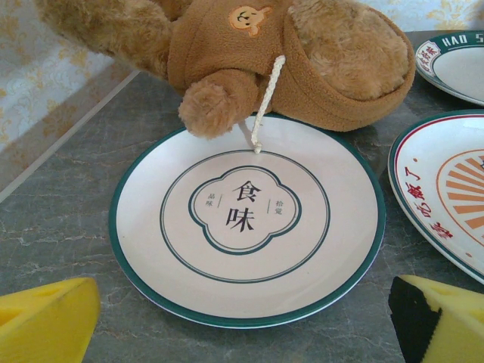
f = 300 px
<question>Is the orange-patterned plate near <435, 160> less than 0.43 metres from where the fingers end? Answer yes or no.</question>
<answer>Yes.</answer>
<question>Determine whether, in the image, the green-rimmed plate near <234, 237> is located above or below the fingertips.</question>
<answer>Above.</answer>
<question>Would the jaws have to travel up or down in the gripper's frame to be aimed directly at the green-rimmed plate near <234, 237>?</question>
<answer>Down.</answer>
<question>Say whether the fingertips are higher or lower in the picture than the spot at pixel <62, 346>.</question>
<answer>Higher.</answer>
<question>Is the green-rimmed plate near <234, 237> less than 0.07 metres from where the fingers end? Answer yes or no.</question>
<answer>No.</answer>
